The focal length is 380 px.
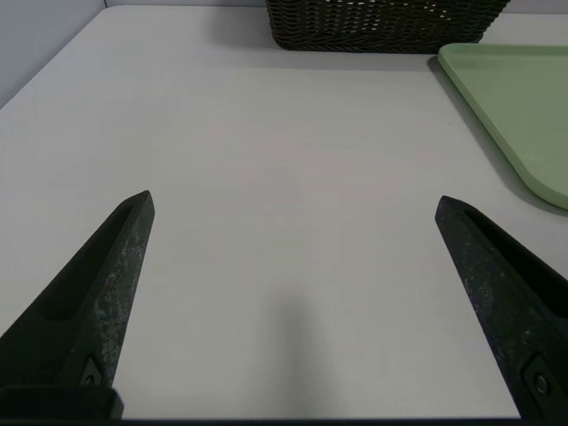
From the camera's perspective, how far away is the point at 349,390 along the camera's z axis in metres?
0.17

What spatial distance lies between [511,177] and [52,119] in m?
0.37

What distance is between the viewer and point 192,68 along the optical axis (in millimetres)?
395

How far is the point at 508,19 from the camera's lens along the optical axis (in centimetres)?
53.3

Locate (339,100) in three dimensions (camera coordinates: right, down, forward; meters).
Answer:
(0.050, -0.103, 0.354)

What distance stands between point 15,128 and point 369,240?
296 mm

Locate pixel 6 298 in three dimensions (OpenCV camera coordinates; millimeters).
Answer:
(-145, 45, 190)

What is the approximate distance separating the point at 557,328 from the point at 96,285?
3.61 inches

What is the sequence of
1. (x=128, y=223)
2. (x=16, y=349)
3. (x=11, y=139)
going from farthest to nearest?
1. (x=11, y=139)
2. (x=128, y=223)
3. (x=16, y=349)

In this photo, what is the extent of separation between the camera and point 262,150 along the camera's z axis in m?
0.29

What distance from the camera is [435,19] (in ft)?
1.34

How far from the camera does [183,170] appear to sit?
0.27 meters

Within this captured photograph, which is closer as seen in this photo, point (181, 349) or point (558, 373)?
point (558, 373)

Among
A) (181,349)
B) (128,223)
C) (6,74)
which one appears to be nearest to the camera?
(128,223)

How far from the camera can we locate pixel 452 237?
0.12m

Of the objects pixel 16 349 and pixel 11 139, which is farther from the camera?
pixel 11 139

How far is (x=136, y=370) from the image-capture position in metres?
0.17

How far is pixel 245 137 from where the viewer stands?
0.30 metres

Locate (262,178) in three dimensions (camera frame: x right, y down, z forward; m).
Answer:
(-0.015, -0.024, 0.270)

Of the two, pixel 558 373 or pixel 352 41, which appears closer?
pixel 558 373

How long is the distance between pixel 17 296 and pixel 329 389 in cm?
16.5

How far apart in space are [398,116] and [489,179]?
9.6 centimetres

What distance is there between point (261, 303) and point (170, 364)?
0.05 meters
